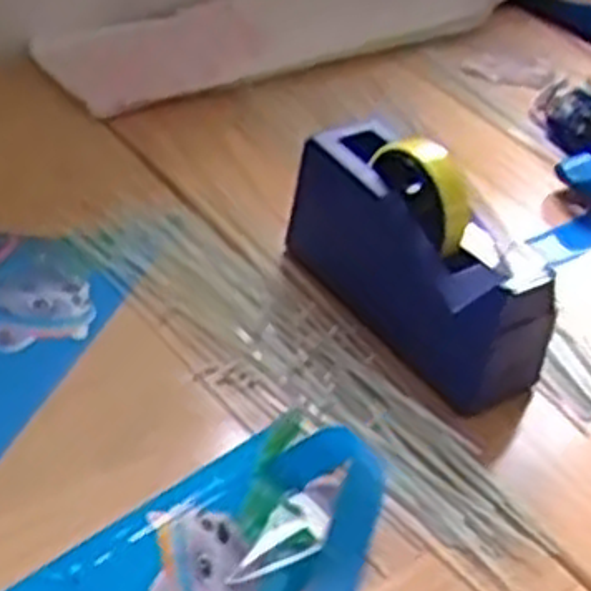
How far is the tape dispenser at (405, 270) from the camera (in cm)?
72.6
